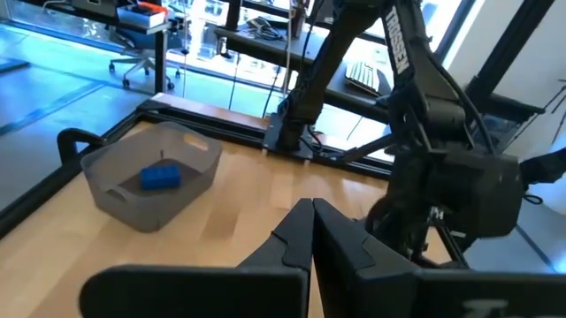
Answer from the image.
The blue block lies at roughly 52 centimeters from the camera.
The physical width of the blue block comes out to 4 centimeters.
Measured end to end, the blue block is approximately 7 centimeters.
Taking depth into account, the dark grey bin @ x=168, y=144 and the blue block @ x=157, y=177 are 10 centimeters apart.
